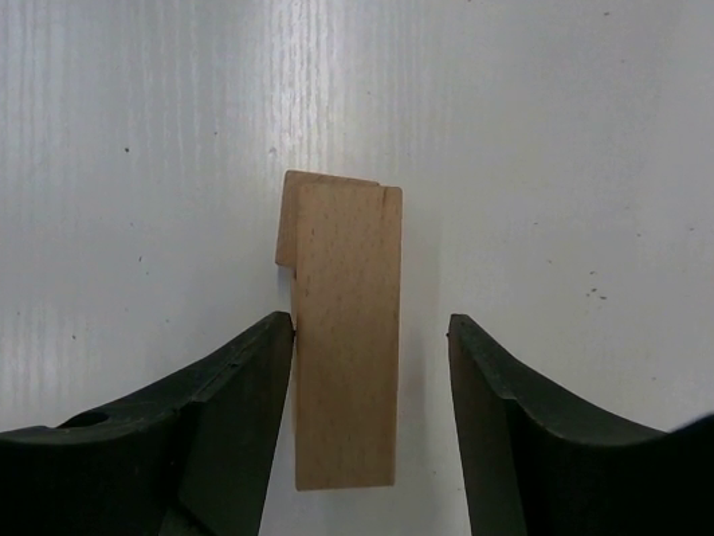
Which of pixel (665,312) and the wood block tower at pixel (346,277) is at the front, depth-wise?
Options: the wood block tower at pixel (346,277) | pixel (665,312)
the wood block tower at pixel (346,277)
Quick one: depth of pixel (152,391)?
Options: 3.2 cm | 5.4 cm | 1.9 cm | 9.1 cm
9.1 cm
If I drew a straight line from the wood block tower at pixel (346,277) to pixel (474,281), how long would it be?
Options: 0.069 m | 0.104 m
0.069 m
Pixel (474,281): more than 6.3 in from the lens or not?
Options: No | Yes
Yes
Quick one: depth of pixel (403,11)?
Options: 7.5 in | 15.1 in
7.5 in
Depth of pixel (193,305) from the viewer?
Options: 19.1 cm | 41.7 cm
19.1 cm
